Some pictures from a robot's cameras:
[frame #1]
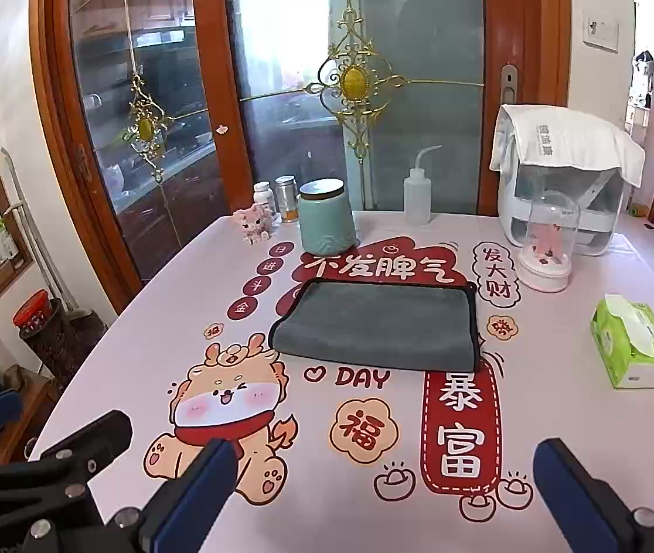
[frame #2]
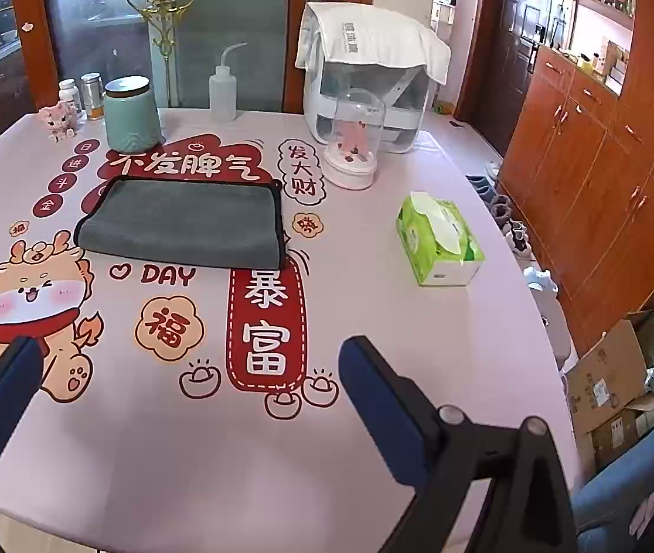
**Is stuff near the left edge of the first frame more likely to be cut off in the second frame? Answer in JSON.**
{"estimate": "yes"}

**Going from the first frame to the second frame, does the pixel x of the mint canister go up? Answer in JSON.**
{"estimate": "no"}

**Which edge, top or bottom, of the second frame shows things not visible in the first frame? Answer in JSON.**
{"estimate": "bottom"}

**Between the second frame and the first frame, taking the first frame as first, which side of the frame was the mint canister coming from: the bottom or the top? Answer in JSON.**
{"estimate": "the bottom"}

